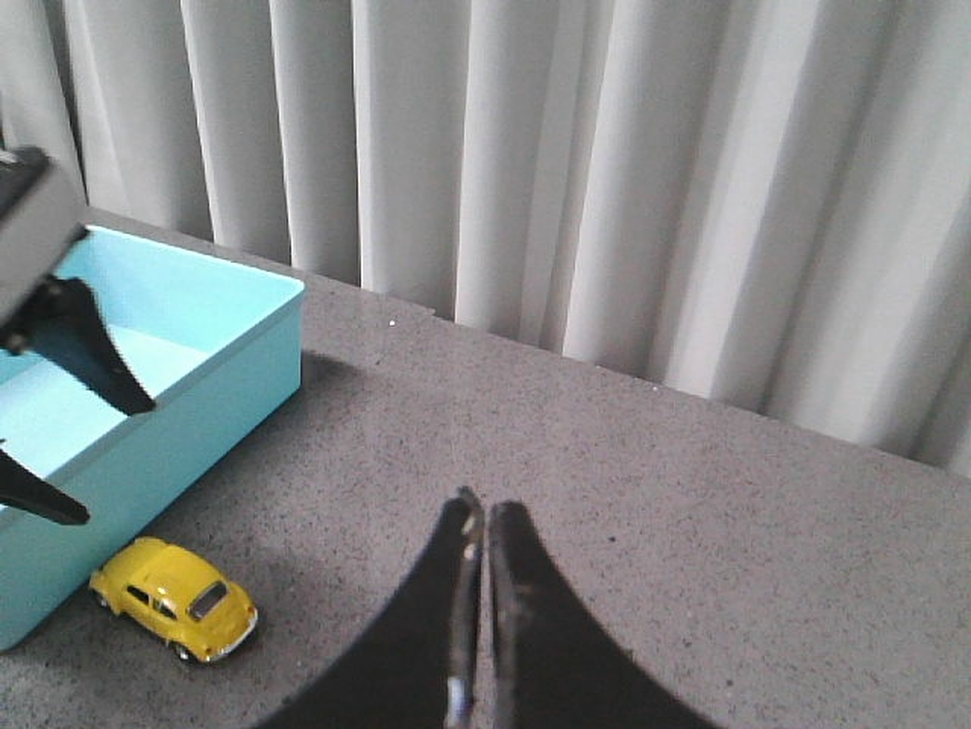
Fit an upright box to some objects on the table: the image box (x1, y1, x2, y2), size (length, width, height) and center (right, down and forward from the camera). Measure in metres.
yellow toy car: [88, 538, 258, 662], [0.099, 0.041, 0.037], [-0.188, 0.143, 0.457] m

